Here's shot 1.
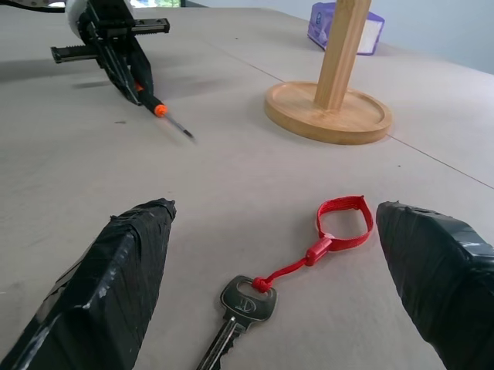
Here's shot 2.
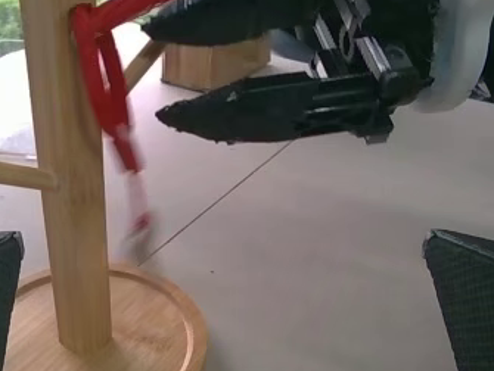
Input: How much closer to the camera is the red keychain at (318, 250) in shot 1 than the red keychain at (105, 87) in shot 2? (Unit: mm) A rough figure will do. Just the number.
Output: 32
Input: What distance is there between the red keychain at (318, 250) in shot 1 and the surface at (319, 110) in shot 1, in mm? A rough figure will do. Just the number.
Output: 182
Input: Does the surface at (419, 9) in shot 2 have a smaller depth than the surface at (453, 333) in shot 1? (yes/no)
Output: no
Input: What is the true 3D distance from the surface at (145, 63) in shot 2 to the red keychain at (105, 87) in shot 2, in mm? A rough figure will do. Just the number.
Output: 51
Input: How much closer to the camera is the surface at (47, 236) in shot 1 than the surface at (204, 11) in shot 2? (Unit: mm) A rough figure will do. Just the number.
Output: 70
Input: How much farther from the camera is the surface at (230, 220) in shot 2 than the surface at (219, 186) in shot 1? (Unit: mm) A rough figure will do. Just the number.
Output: 225
